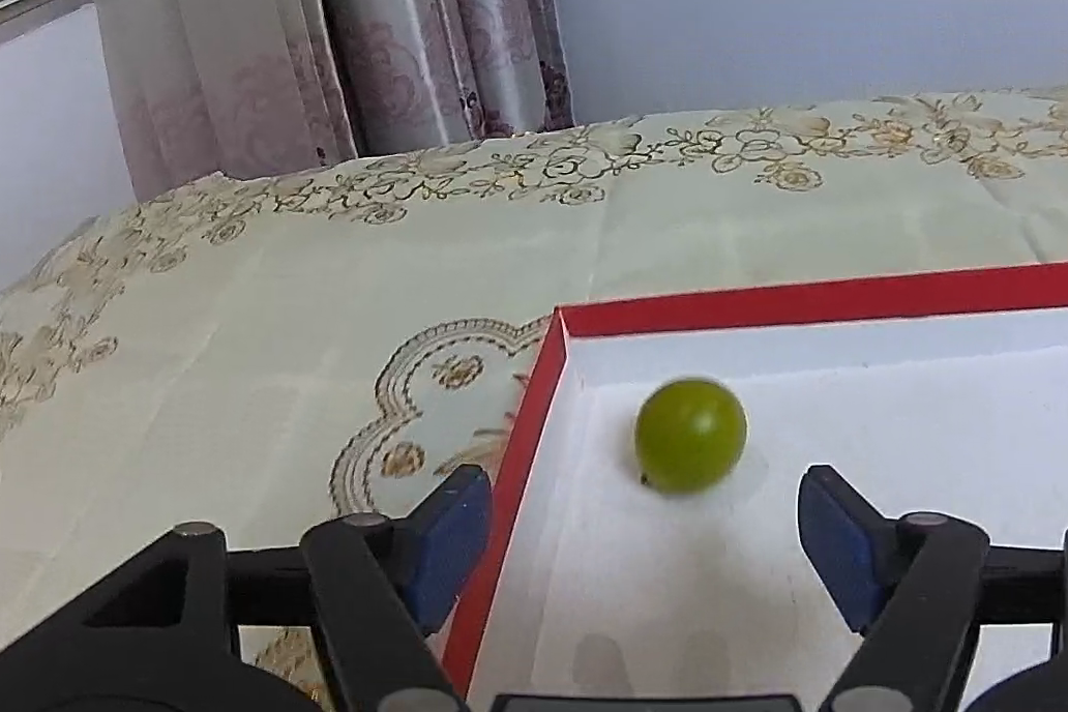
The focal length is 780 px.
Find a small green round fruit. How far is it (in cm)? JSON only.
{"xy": [690, 438], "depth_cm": 22.1}
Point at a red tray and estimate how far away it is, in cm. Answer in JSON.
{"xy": [913, 288], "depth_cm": 26.7}
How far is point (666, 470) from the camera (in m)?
0.22
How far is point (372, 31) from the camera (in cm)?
76.6
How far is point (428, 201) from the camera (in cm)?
45.8
